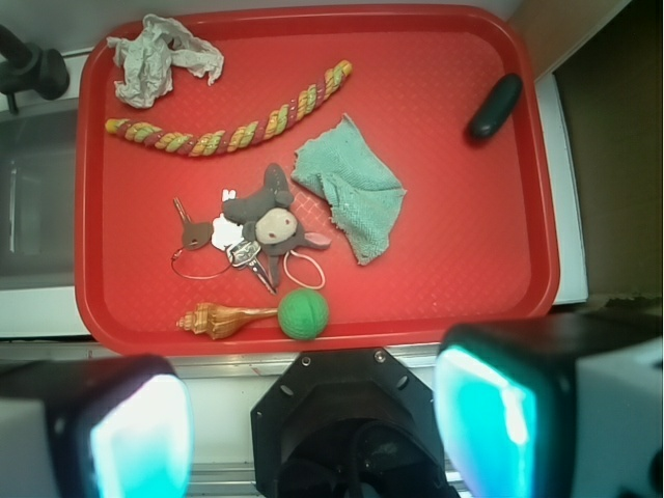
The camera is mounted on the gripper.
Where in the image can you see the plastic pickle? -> (495, 108)
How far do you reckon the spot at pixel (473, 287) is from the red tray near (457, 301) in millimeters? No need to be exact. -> 19
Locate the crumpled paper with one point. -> (156, 56)
